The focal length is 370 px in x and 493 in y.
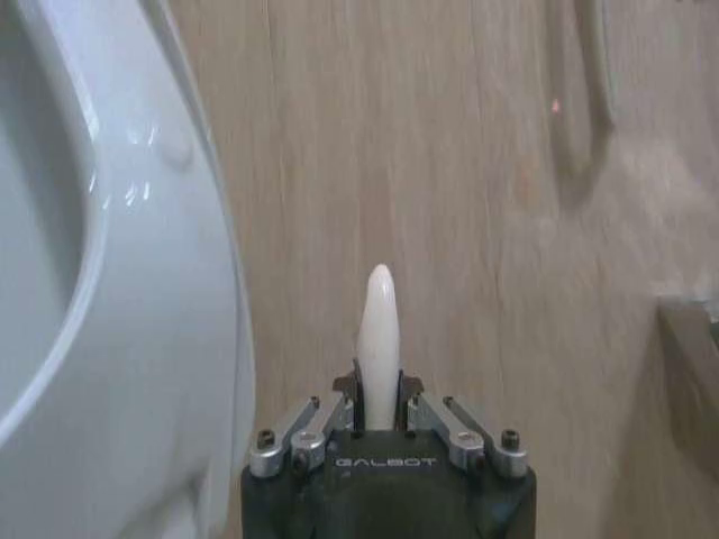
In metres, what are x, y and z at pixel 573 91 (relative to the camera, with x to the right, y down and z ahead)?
(0.254, -0.169, 0.434)

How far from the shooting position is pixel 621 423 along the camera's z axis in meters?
0.419

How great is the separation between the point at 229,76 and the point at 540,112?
0.462 meters

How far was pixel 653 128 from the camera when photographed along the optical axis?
0.414 metres

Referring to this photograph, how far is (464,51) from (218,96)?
38.3 centimetres

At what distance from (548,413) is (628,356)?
101 mm

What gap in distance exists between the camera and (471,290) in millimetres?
469

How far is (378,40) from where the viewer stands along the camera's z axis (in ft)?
1.668

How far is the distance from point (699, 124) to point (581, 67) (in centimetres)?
13.1

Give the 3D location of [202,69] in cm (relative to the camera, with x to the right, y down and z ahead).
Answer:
(-26.3, -25.9, 59.4)

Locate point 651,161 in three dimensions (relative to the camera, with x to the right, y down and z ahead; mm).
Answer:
(332, -102, 414)

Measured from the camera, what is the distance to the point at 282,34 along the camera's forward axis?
55.2cm

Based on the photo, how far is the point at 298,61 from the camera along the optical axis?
0.545 metres

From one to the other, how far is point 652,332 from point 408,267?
287 mm

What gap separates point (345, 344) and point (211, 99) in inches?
14.53

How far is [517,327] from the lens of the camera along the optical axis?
454 mm

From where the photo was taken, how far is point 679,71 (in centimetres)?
40.6

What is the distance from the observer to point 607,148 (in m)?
0.425
